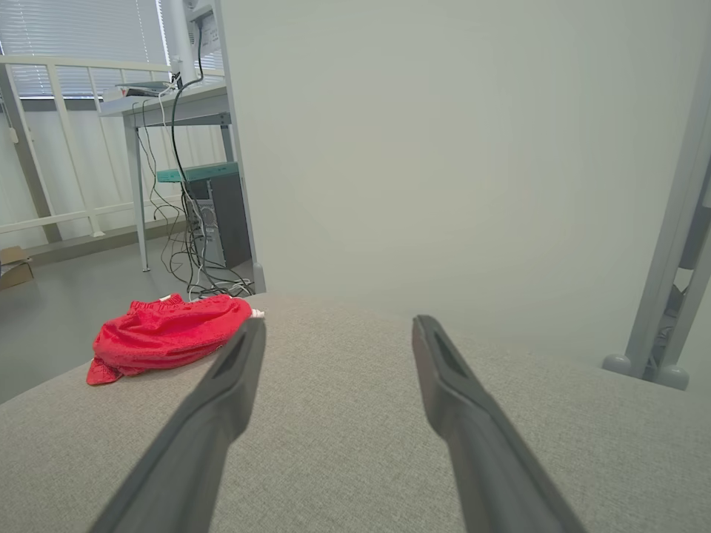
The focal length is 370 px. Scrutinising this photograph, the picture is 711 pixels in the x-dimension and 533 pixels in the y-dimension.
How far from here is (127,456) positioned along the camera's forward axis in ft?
0.854

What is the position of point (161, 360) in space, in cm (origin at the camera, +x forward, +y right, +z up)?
(35.6, -19.9, -9.7)

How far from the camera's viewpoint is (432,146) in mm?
698

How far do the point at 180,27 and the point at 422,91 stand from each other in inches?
37.24

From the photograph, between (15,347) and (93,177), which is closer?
(15,347)

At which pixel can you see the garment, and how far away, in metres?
[168,335], 0.389 metres

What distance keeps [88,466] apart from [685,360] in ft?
2.496

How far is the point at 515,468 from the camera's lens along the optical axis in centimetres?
6.1

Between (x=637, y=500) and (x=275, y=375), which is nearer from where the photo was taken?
(x=637, y=500)

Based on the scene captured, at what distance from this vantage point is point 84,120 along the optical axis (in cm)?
212.3

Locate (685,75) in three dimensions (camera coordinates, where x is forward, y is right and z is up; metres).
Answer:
(0.477, 0.409, 0.238)

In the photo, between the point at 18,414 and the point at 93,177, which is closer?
the point at 18,414

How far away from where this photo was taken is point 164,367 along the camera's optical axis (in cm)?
36.3

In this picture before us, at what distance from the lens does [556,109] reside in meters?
0.570

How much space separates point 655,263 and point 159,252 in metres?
2.327

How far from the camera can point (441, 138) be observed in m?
0.684

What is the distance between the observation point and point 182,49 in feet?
3.875

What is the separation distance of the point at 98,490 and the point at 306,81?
820 mm
